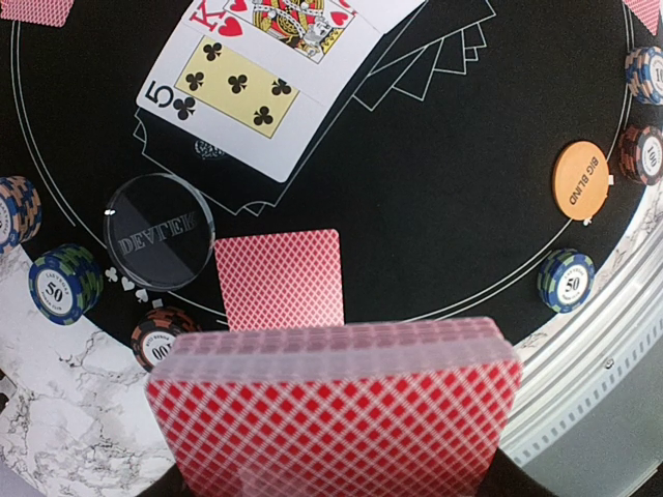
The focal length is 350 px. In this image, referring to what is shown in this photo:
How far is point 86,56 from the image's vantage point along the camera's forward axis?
13.0 cm

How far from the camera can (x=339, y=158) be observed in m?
0.162

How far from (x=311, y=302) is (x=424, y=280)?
6.2cm

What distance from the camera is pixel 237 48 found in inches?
5.53

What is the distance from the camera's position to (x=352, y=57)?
0.147 m

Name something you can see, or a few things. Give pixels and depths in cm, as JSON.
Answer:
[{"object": "red-backed deck", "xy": [336, 413], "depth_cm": 4.9}]

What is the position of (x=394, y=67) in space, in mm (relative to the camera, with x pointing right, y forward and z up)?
(27, 151, 90)

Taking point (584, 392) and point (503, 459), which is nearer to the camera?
point (503, 459)

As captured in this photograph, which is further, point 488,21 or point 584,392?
point 584,392

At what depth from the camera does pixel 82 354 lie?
0.184m

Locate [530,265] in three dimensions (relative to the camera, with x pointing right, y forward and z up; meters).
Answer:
(0.117, 0.191, -0.006)

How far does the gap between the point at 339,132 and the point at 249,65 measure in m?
0.054

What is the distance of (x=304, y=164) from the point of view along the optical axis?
162 mm

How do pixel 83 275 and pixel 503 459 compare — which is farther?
pixel 83 275

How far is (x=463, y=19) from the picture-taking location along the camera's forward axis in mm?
144

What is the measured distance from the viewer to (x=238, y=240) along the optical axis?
170 millimetres

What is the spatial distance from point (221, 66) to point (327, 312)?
5.38 inches

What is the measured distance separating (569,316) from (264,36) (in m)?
0.257
